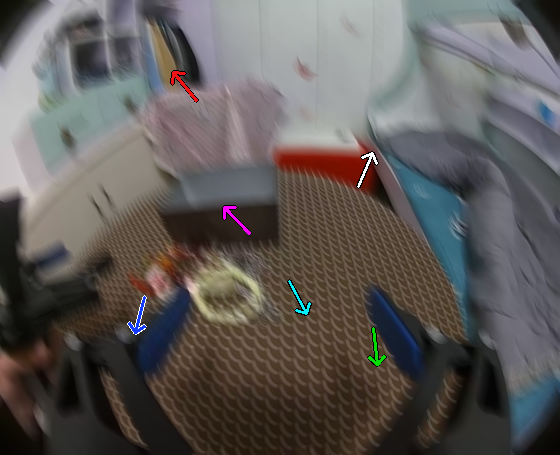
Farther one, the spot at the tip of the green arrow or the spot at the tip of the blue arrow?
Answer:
It's the spot at the tip of the green arrow.
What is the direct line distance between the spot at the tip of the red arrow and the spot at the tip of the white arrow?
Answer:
My estimate is 1423 mm.
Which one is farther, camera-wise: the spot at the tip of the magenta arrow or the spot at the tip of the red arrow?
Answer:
The spot at the tip of the red arrow is deeper.
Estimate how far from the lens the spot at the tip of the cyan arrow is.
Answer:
It's about 198 mm away.
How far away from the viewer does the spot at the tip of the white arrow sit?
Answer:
1381 mm from the camera.
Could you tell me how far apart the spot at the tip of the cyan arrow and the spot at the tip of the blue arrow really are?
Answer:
I'd say 163 mm.
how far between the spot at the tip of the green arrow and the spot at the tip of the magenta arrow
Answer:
Around 219 mm, point to point.
